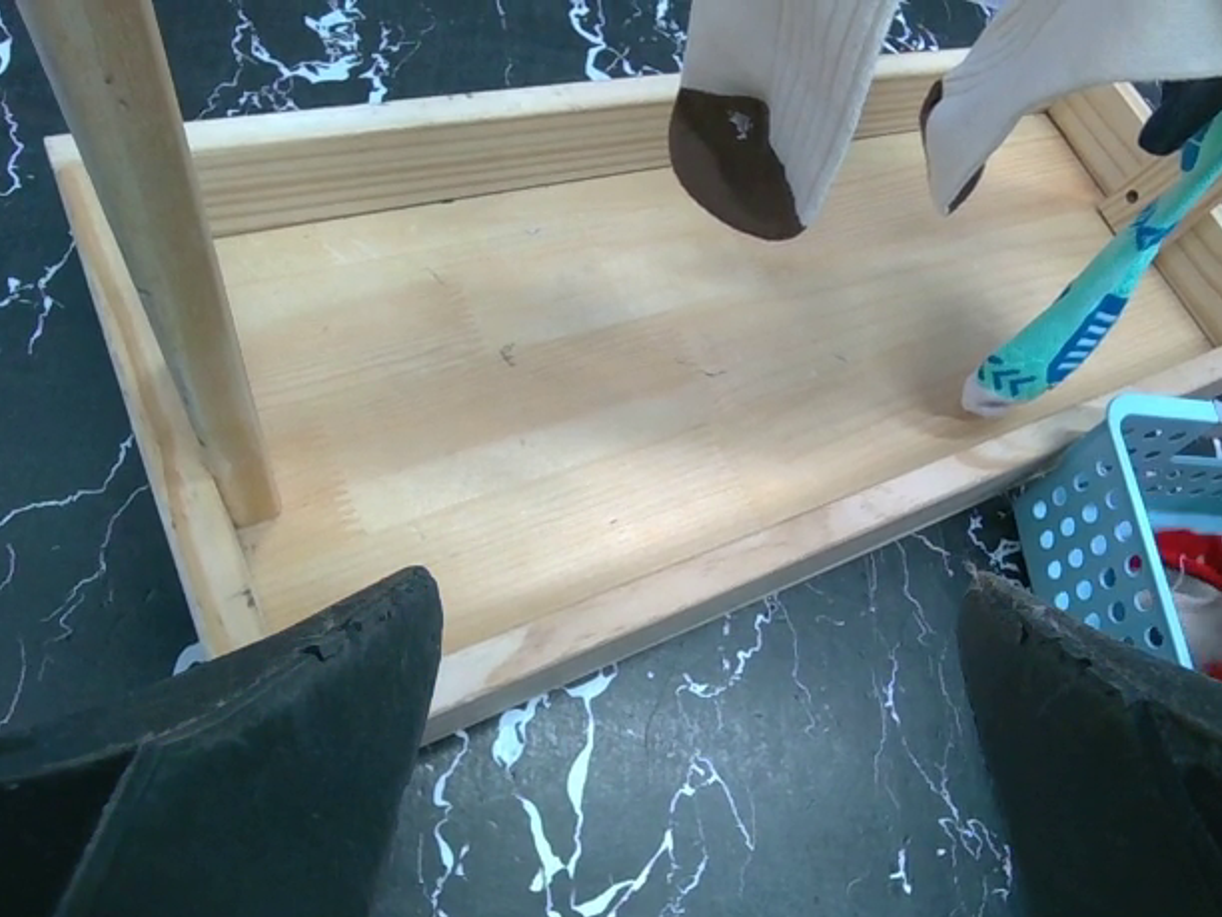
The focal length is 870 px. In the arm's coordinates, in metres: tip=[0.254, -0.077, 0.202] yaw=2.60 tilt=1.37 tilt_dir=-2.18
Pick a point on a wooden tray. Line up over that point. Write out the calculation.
Wooden tray: at (606, 408)
Where the gripper would land: (531, 769)
Offset right in the image ≈ 0.015 m
Offset up in the image ≈ 0.149 m
Image right, in the arm's axes = (cos(yaw), sin(yaw)) = (cos(2.60), sin(2.60)) = (-0.857, 0.516)
Image up, in the arm's axes = (-sin(yaw), cos(yaw)) = (-0.516, -0.857)
Move = offset right × image right + offset up × image up = 0.015 × (-0.857, 0.516) + 0.149 × (-0.516, -0.857) = (-0.090, -0.120) m
New position = tip + move = (0.254, -0.077) + (-0.090, -0.120) = (0.164, -0.197) m
Length of the move = √((-0.090)² + (-0.120)²) = 0.150 m
Lined up to begin with (within 0.02 m)? 0.150 ≥ 0.02, so no
